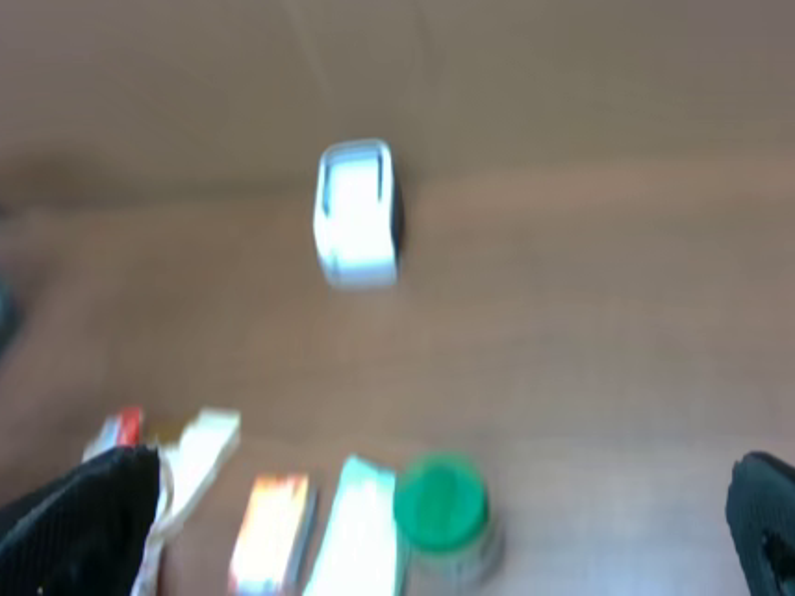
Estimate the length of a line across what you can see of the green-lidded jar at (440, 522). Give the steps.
True span ≈ 6.3 cm
Endpoints: (401, 535), (492, 507)
Span in pixels = √((492 − 401)² + (535 − 507)²) = 95 px
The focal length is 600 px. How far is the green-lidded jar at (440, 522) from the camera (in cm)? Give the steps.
Depth = focal length × true span / span in pixels = 600 × 6.3 / 95 = 39.8 cm
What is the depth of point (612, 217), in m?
0.684
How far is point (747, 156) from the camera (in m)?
0.695
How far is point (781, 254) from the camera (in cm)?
59.4
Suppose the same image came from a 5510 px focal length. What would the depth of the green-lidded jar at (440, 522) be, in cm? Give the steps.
Depth = focal length × true span / span in pixels = 5510 × 6.3 / 95 = 365.4 cm
